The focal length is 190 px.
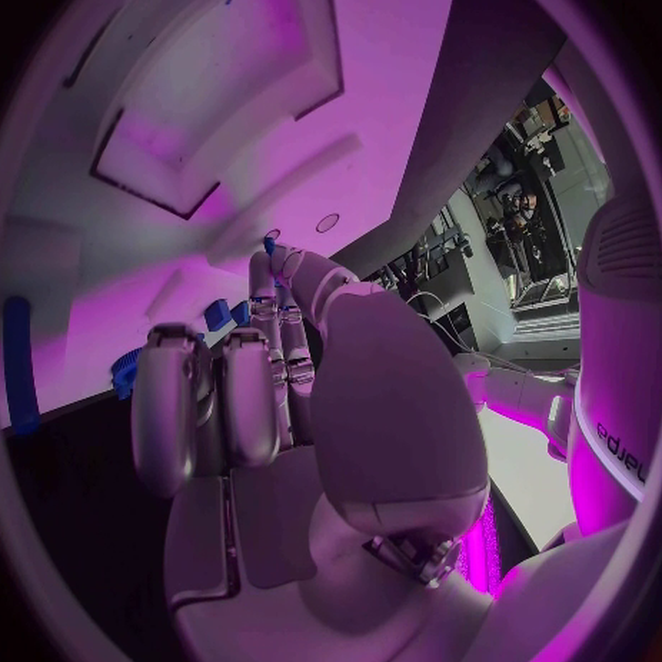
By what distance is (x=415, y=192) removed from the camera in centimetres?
20.5

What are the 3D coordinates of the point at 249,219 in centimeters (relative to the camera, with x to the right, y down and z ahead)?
(-4.7, -5.2, 9.8)

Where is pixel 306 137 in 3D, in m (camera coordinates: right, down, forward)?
(-0.011, -0.074, 0.074)

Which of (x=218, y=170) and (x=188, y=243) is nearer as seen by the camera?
(x=218, y=170)

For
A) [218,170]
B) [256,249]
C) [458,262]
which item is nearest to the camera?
[218,170]

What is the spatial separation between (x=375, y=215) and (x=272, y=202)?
0.146 m

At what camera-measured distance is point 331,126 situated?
0.243 ft

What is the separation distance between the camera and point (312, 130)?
0.234ft

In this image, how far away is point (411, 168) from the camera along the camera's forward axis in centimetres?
14.8

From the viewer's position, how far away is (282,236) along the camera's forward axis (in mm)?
132

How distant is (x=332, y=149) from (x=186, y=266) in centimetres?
10.5

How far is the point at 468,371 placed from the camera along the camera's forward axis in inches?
14.68

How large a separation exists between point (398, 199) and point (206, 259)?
209mm

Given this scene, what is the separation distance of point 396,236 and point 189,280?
362 mm

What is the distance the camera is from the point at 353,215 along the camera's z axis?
173 millimetres

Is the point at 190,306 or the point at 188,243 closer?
the point at 188,243

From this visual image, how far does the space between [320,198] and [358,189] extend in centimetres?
3.9

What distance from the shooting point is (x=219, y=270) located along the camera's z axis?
0.411ft

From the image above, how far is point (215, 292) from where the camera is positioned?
14.1 centimetres

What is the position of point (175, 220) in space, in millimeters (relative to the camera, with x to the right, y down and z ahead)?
(-74, -42, 68)

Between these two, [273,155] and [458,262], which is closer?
[273,155]

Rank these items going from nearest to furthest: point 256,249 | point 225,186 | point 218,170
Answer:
point 218,170 → point 225,186 → point 256,249

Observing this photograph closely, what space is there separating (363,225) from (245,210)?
0.155 m
